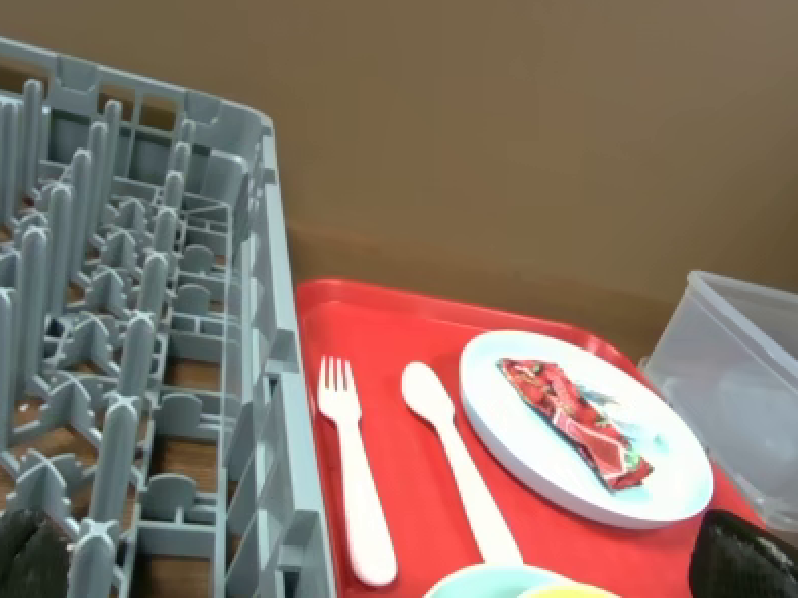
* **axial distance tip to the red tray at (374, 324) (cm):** 36.9
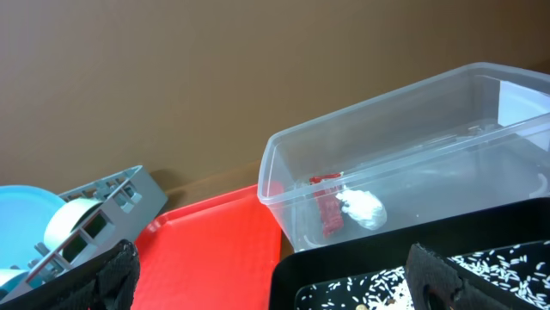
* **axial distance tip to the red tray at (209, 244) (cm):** 26.5
